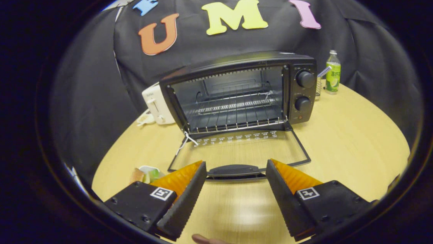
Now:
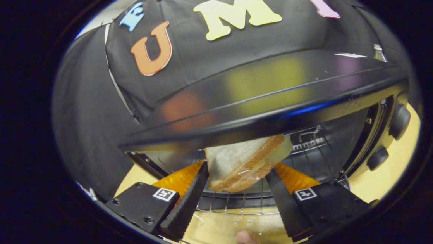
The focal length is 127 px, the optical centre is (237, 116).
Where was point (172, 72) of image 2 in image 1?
[172, 55]
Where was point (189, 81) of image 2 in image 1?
[186, 63]
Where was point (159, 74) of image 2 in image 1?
[160, 55]
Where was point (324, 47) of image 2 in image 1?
[296, 51]
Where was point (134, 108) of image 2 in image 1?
[128, 83]
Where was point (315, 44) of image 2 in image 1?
[288, 48]
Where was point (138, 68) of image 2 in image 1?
[142, 48]
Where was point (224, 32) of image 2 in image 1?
[221, 30]
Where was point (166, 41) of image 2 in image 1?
[173, 29]
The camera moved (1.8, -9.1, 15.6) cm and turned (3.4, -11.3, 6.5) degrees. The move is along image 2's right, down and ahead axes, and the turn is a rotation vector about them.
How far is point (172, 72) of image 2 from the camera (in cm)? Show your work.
In image 1: (172, 55)
Lens distortion: too large to triangulate
Estimated depth ~ 50.6 cm
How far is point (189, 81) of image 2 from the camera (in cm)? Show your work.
In image 1: (186, 63)
Lens distortion: too large to triangulate
Estimated depth ~ 50.8 cm
